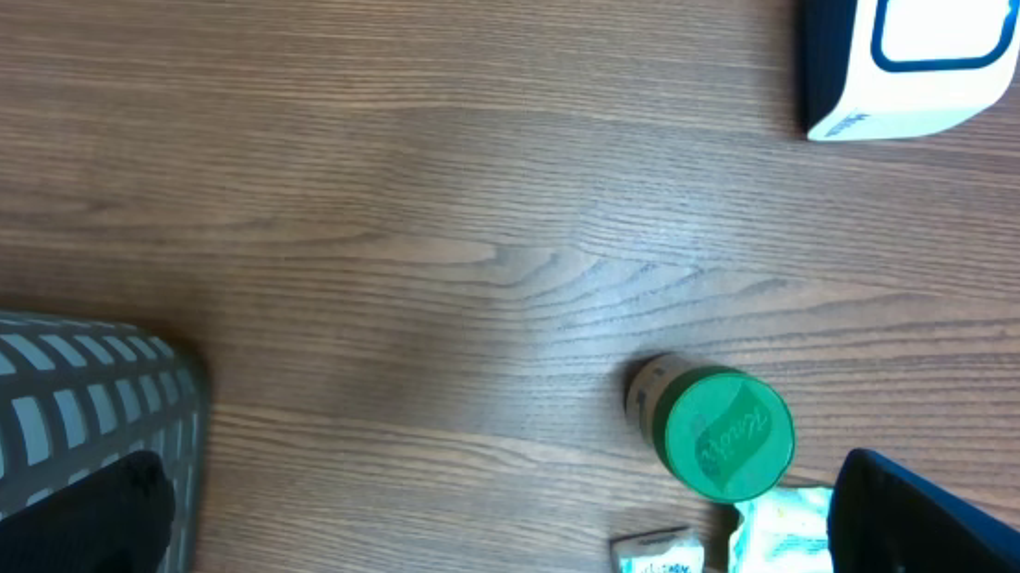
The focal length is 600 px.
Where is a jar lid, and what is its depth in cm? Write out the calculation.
Location: (727, 431)
Edge pixels: (692, 486), (768, 386)
Span in the image = √((768 - 692)² + (486 - 386)²) = 126 px
True span ≈ 6.2 cm
Depth = focal length × true span / span in the image = 600 × 6.2 / 126 = 29.5 cm
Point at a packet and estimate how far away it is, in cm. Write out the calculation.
Location: (656, 557)
Edge pixels: (615, 572), (702, 566)
Span in the image = √((702 - 615)² + (572 - 566)²) = 87 px
True span ≈ 5.1 cm
Depth = focal length × true span / span in the image = 600 × 5.1 / 87 = 35.2 cm
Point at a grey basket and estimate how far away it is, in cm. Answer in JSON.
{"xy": [21, 396], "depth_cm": 20.1}
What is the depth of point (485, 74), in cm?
39.0
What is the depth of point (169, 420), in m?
0.309
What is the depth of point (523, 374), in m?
0.385
